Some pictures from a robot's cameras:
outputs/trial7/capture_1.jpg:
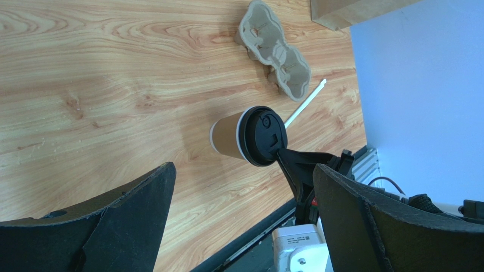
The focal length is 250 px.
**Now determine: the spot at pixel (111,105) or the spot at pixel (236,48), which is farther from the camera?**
the spot at pixel (236,48)

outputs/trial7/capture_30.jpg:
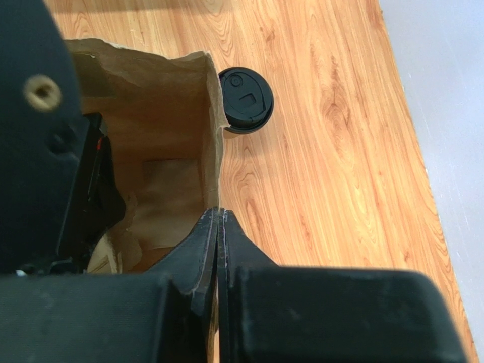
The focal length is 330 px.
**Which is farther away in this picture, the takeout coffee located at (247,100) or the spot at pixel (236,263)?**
the takeout coffee located at (247,100)

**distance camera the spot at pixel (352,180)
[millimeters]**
567 mm

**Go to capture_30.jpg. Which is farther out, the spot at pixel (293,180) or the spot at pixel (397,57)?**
the spot at pixel (397,57)

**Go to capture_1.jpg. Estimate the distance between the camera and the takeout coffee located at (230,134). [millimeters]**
363 mm

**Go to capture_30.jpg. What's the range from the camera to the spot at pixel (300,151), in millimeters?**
544 mm

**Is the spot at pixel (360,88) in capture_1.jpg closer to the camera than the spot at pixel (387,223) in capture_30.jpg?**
no

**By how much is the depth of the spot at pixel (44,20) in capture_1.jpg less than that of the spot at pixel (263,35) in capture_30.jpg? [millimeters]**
273 mm

